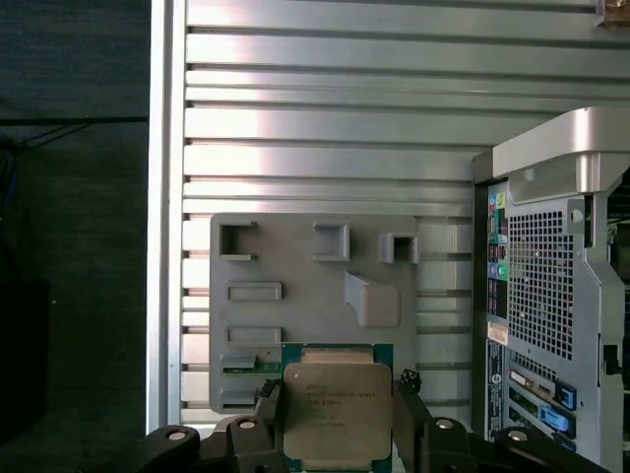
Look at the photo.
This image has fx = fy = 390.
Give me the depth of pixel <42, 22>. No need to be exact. 122 centimeters.
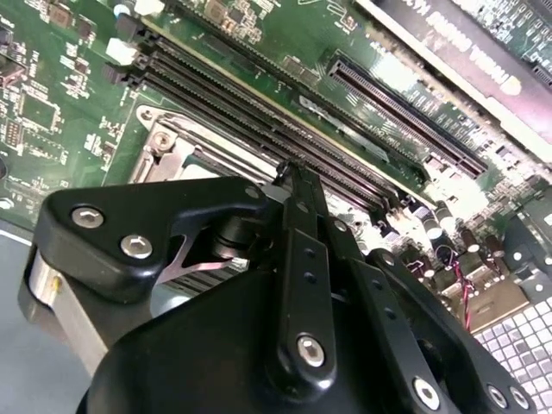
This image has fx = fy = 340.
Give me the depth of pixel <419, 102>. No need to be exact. 15 centimeters.
